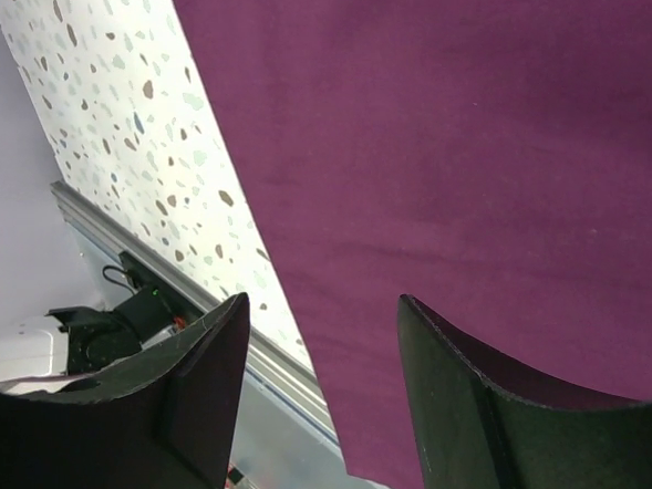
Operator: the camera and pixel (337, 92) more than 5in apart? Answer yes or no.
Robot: Yes.
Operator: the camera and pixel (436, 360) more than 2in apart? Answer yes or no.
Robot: Yes.
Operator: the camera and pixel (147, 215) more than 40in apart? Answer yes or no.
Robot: No.
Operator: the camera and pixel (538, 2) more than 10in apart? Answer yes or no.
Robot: No.
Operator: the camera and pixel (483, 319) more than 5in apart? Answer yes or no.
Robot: Yes.
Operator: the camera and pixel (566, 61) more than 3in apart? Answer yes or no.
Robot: Yes.
